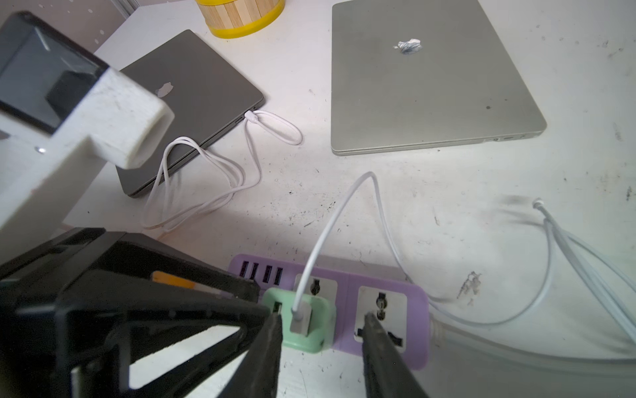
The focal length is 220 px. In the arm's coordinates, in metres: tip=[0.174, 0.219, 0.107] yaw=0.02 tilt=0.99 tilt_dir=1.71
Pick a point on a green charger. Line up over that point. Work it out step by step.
Green charger: at (277, 300)
Where the gripper would land: (330, 327)
Gap right in the picture ≈ -0.029 m
Gap up in the picture ≈ 0.013 m
Picture right, in the arm's axes = (cos(yaw), sin(yaw)) = (cos(0.02), sin(0.02)) = (1.000, 0.020)
Picture up, in the arm's axes = (-sin(yaw), cos(yaw)) = (-0.020, 1.000)
Move = gap right × picture right + gap up × picture up = -0.029 × (1.000, 0.020) + 0.013 × (-0.020, 1.000) = (-0.029, 0.012) m
Goal = tip + move = (0.174, 0.219) + (-0.029, 0.012) = (0.145, 0.231) m
Length of the move = √((-0.029)² + 0.012²) = 0.031 m
Lined up before the move (within 0.02 m)? 0.031 ≥ 0.02, so no
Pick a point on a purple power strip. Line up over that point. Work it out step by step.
Purple power strip: at (257, 268)
Where the gripper would land: (330, 327)
Gap right in the picture ≈ -0.065 m
Gap up in the picture ≈ 0.040 m
Picture right, in the arm's axes = (cos(yaw), sin(yaw)) = (cos(0.02), sin(0.02)) = (1.000, 0.020)
Picture up, in the arm's axes = (-sin(yaw), cos(yaw)) = (-0.020, 1.000)
Move = gap right × picture right + gap up × picture up = -0.065 × (1.000, 0.020) + 0.040 × (-0.020, 1.000) = (-0.066, 0.039) m
Goal = tip + move = (0.174, 0.219) + (-0.066, 0.039) = (0.108, 0.258) m
Length of the move = √((-0.066)² + 0.039²) = 0.077 m
Lined up before the move (within 0.02 m)? 0.077 ≥ 0.02, so no
